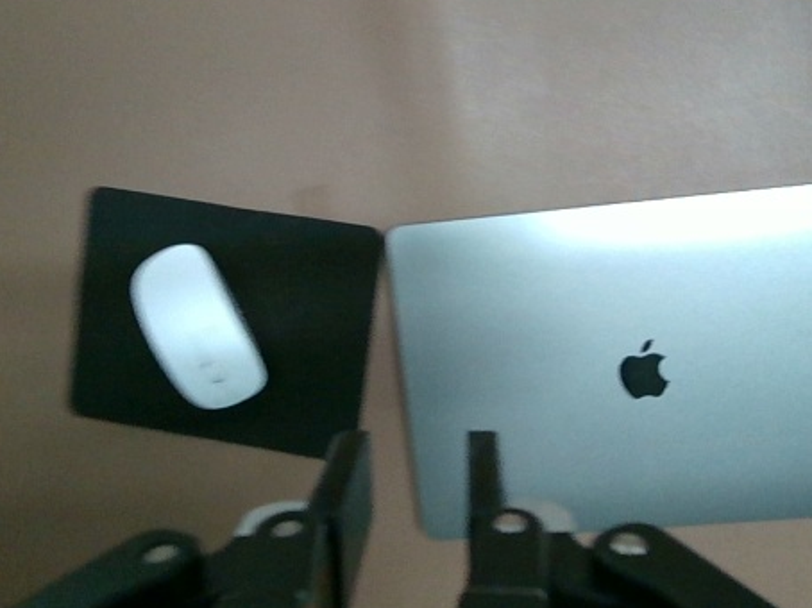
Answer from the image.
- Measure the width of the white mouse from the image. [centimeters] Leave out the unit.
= 6.1
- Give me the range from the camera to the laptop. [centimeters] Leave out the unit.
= 43.5
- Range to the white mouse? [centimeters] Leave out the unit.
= 44.1
